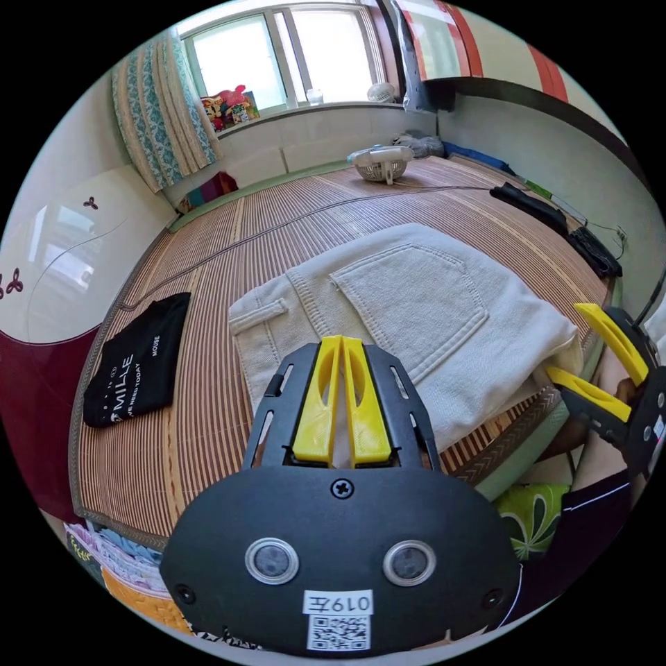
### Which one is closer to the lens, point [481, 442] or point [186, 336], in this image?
Point [481, 442].

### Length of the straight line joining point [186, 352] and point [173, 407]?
Approximately 0.143 m.

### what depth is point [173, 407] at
Approximately 0.317 m.

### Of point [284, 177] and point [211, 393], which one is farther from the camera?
Point [284, 177].

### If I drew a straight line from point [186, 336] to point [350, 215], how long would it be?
Approximately 0.654 m.

